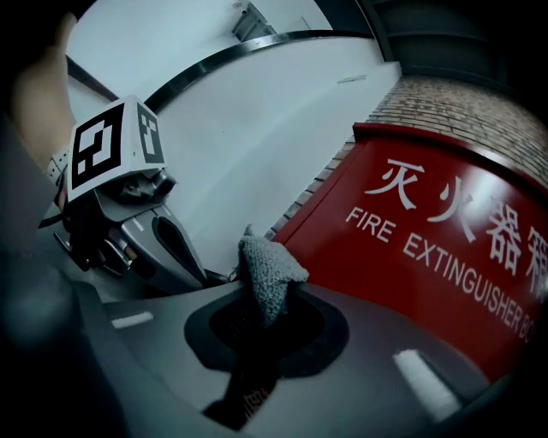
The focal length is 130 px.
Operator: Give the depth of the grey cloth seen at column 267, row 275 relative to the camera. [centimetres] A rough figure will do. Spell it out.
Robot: eight centimetres
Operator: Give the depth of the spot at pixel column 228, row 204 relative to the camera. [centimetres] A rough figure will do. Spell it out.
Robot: thirty-four centimetres
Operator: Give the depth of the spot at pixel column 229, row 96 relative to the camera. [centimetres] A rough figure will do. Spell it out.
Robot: thirty-four centimetres
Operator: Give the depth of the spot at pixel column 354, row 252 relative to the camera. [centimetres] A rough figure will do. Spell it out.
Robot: nine centimetres
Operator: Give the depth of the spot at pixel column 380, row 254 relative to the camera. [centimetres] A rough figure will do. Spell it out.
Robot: eight centimetres
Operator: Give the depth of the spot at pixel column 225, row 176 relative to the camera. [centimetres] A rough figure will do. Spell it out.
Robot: forty-five centimetres
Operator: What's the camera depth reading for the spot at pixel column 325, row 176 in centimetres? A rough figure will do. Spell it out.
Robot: forty-three centimetres
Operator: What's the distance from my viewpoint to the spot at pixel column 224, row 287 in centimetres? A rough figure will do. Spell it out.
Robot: eight centimetres
